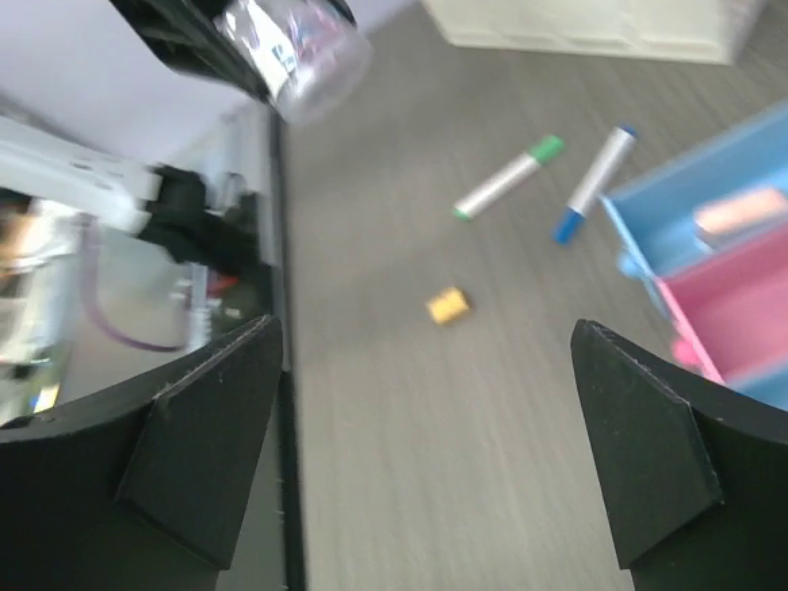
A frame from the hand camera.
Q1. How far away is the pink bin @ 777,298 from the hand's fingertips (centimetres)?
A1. Approx. 32.0cm

